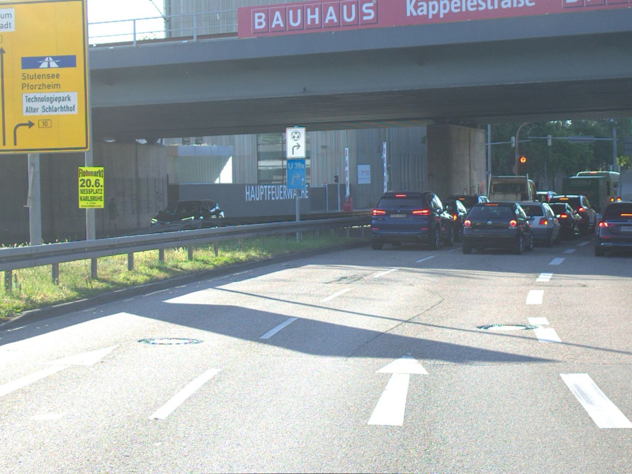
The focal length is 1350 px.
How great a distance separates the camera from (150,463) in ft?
26.7

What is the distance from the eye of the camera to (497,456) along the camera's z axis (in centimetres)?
850

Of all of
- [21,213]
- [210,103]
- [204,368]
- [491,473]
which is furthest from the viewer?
[21,213]

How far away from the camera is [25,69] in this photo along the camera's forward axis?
87.4ft

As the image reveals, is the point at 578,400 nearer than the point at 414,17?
Yes

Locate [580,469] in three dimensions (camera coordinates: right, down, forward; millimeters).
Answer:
(1582, 1377, 8114)

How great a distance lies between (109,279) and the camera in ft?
72.5

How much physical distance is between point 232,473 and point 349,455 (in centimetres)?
97

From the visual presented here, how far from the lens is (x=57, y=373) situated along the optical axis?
39.5 ft

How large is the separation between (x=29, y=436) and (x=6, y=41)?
62.1 feet

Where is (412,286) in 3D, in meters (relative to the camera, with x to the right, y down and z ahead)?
(1.74, 0.90, 24.48)

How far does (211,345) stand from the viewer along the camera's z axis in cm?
1473

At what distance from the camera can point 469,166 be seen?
64.9 meters

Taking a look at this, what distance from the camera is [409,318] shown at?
1854 cm

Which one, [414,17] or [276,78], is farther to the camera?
[276,78]

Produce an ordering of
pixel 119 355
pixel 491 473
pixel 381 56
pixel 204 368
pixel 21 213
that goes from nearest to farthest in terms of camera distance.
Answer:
pixel 491 473 < pixel 204 368 < pixel 119 355 < pixel 381 56 < pixel 21 213

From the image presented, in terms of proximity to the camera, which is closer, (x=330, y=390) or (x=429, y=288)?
(x=330, y=390)

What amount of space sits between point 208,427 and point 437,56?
35552 millimetres

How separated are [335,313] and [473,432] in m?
9.76

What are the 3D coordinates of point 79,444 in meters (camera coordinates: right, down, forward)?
(-1.51, 1.32, 8.64)

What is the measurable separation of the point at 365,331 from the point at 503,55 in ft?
90.6

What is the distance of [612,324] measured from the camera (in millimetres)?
17627

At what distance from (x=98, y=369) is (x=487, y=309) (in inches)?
352
